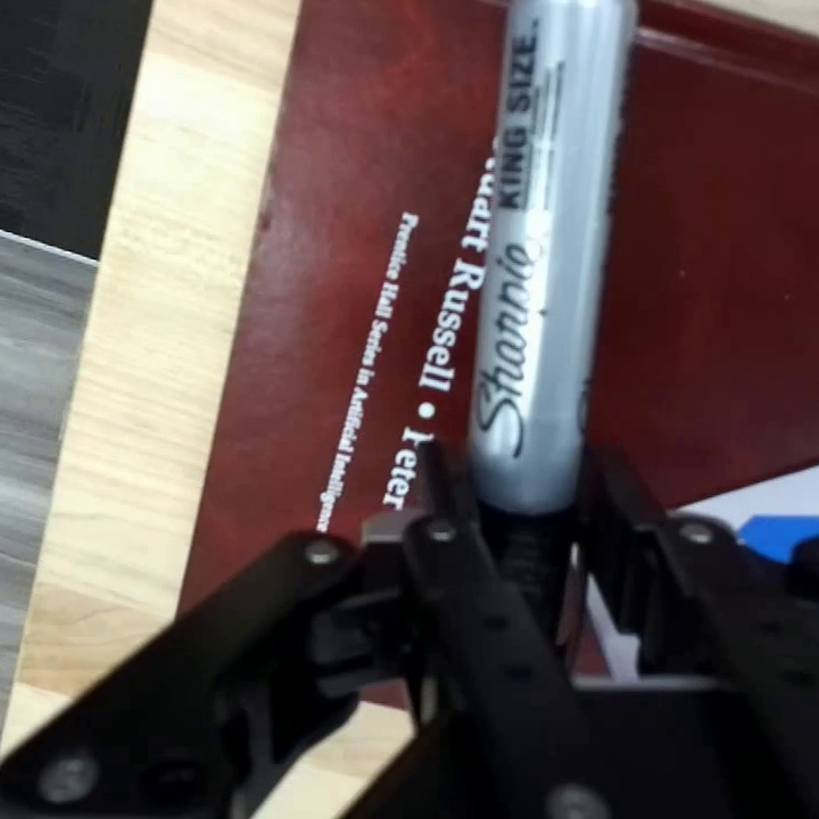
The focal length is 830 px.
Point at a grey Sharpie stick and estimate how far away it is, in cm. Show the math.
Pixel: (571, 35)
Opposite edges: (489, 247), (603, 261)
Size in the image = √((603 - 489)² + (261 - 247)²) = 115 px
Physical size ≈ 1.9 cm
Distance from the camera = focal length · physical size / size in the image = 830 · 1.9 / 115 = 13.7 cm
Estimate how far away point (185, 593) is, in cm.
23.4
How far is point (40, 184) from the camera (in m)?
1.07
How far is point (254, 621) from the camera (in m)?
0.10
